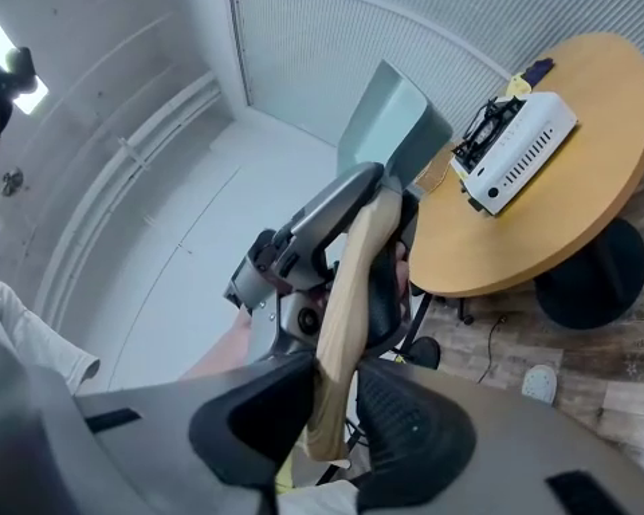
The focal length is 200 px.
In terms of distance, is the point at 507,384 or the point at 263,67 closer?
the point at 507,384

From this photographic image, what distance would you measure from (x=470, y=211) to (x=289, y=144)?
5.625 feet

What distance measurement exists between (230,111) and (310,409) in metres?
2.43

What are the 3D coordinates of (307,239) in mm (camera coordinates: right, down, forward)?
(-10, -12, 135)

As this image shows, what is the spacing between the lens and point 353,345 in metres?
0.10

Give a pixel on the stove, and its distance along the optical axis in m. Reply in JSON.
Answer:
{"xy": [513, 145], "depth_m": 0.231}

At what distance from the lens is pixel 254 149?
1715 millimetres

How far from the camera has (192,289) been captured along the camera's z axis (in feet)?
4.77

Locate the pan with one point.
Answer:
(391, 125)

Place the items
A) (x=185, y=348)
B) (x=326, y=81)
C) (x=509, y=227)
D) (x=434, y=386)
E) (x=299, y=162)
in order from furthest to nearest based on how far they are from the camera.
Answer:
(x=299, y=162) > (x=185, y=348) > (x=326, y=81) > (x=509, y=227) > (x=434, y=386)

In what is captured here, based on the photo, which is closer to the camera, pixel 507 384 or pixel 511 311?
pixel 507 384

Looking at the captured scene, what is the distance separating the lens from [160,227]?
152.9 cm

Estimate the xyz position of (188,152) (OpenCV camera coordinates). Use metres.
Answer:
(-1.335, -1.019, 1.690)

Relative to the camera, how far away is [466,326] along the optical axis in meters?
1.06

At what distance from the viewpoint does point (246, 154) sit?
5.590ft

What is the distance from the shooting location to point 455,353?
1.03 meters

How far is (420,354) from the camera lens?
1.27 metres

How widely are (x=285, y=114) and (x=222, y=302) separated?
5.141 feet

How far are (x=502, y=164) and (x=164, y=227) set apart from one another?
2.11m
